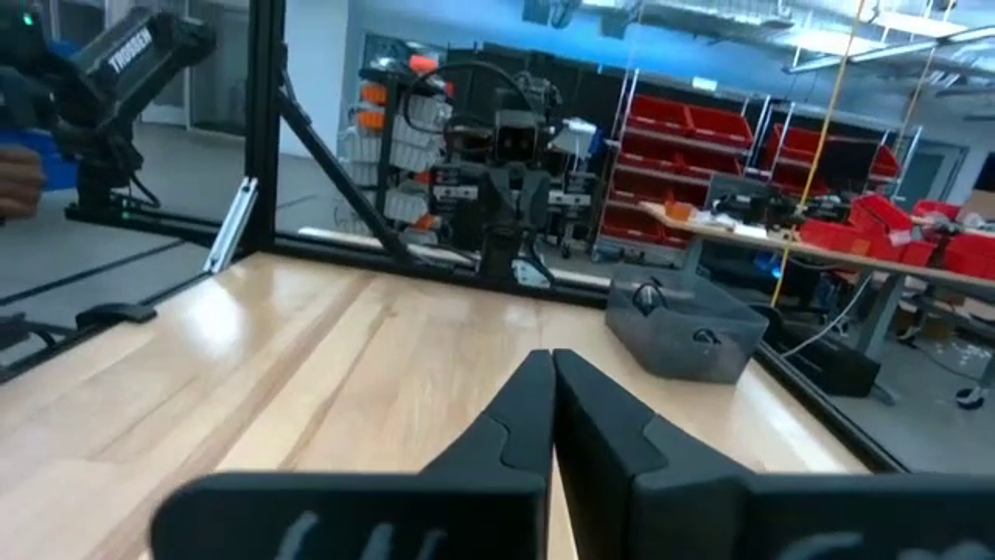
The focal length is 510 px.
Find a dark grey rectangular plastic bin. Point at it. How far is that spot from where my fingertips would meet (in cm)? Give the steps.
Where the fingertips would meet: at (547, 368), depth ~ 10.9 cm
Dark grey rectangular plastic bin: at (692, 336), depth ~ 55.0 cm
Forward = object depth - fingertip depth = 55.0 - 10.9 = 44.1 cm
Right of the fingertips ~ 20.1 cm
Down from the fingertips ~ 4.1 cm
Straight-line distance = sqrt(forward**2 + right**2 + down**2) = sqrt(44.1**2 + 20.1**2 + 4.1**2) = 48.6 cm
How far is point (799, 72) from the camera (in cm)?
424.6
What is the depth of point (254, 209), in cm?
70.8
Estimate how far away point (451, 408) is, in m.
0.433
